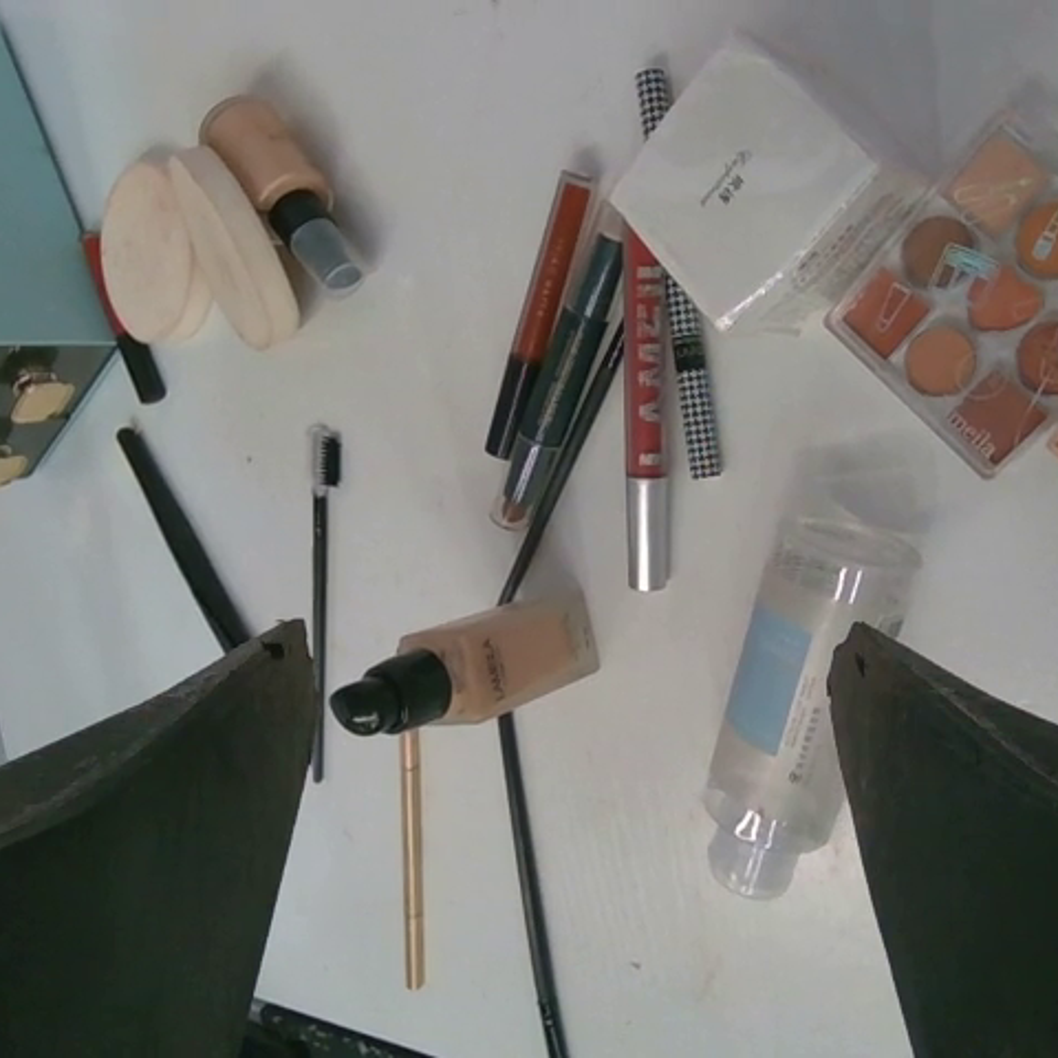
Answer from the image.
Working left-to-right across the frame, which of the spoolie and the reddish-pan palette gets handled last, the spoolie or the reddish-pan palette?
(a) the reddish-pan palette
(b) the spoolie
(a) the reddish-pan palette
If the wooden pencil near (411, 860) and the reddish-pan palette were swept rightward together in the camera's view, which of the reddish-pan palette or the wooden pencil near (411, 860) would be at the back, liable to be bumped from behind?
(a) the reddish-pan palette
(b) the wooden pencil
(b) the wooden pencil
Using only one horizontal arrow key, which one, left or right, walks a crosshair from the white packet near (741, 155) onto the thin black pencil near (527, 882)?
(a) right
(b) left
(b) left
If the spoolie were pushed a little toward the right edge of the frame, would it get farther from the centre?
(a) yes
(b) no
(b) no
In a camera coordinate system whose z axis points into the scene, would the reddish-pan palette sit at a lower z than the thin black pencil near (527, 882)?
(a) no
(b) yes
(b) yes
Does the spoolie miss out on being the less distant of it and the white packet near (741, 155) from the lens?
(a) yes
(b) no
(a) yes
